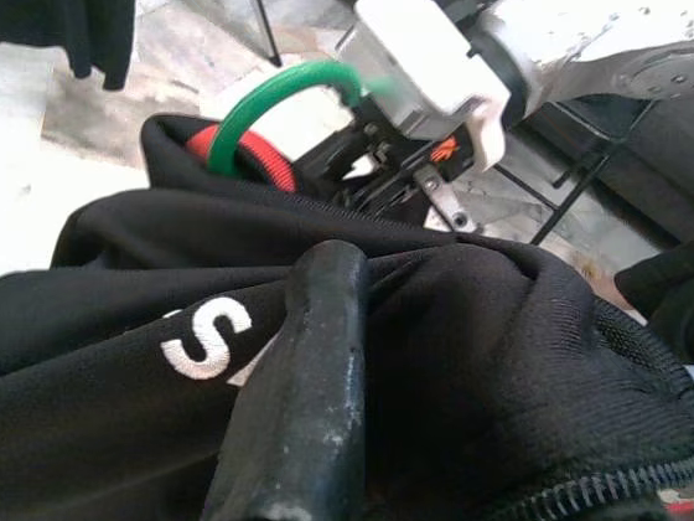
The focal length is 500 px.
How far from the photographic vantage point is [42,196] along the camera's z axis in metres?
0.924

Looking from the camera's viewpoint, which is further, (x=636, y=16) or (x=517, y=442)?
(x=636, y=16)

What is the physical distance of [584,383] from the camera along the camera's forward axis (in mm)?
68

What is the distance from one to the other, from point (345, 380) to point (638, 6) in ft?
0.714

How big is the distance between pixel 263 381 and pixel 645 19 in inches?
8.67

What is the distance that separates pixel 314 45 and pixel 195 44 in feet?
1.109

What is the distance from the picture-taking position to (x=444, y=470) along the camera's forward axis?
7.2 cm

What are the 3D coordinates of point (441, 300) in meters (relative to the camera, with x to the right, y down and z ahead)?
(0.019, 0.008, 0.097)

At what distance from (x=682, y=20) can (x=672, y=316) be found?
2.857ft

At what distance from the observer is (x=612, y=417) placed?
65mm

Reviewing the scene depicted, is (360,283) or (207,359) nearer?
(360,283)

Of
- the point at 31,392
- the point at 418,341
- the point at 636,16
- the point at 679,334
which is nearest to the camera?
the point at 418,341

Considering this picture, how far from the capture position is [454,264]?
9.9 centimetres

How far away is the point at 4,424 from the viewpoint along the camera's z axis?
0.115m

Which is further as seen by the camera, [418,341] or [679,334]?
[679,334]

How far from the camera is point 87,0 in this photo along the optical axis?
85.9cm

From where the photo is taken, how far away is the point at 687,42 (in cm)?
19.7

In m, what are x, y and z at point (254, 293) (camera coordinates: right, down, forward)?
(-0.020, 0.007, 0.112)

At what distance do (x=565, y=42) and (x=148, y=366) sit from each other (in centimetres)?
19.9

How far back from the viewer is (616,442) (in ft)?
0.205

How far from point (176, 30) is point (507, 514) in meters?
1.419

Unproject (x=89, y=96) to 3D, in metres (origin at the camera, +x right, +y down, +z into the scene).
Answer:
(-0.545, -0.348, 1.062)

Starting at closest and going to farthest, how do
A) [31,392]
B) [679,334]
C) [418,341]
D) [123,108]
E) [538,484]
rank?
[538,484] → [418,341] → [31,392] → [679,334] → [123,108]
